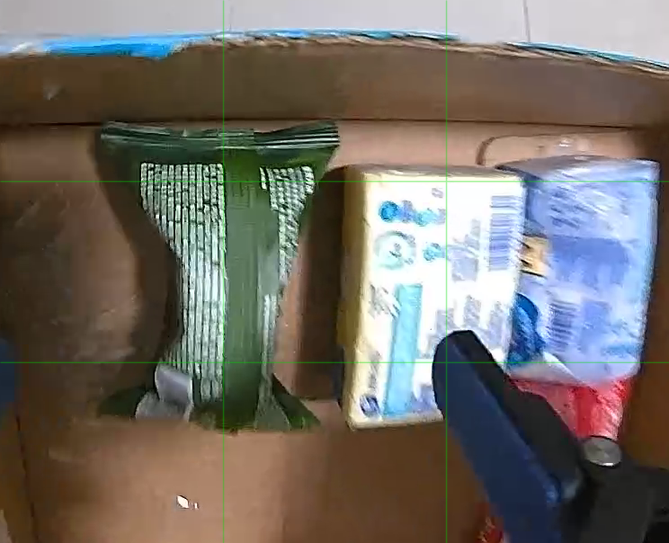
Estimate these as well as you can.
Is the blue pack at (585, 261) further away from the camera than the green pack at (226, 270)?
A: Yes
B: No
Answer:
A: Yes
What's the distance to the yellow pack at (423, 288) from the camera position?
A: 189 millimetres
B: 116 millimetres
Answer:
A: 189 millimetres
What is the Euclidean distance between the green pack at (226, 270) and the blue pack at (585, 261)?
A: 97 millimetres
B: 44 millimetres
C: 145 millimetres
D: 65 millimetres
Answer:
C: 145 millimetres
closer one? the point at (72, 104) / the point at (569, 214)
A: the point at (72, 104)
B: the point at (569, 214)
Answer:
A: the point at (72, 104)
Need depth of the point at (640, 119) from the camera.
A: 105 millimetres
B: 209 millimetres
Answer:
B: 209 millimetres
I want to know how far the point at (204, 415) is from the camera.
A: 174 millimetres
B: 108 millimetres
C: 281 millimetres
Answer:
A: 174 millimetres
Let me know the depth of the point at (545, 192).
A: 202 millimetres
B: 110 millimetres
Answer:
A: 202 millimetres
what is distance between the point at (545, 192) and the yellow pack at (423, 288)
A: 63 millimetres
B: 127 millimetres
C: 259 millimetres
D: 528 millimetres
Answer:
A: 63 millimetres
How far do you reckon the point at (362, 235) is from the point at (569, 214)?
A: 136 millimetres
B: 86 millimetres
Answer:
B: 86 millimetres
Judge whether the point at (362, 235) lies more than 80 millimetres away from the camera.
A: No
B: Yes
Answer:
B: Yes
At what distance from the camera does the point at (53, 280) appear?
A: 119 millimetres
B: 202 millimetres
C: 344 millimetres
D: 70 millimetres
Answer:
B: 202 millimetres
